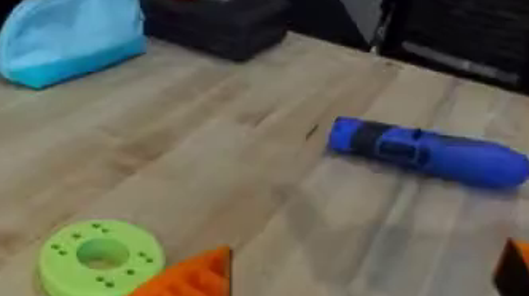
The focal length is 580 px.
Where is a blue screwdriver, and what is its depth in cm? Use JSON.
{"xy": [427, 151], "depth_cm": 59.3}
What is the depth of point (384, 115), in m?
0.74
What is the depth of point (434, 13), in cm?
160.3
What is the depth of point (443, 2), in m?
1.57
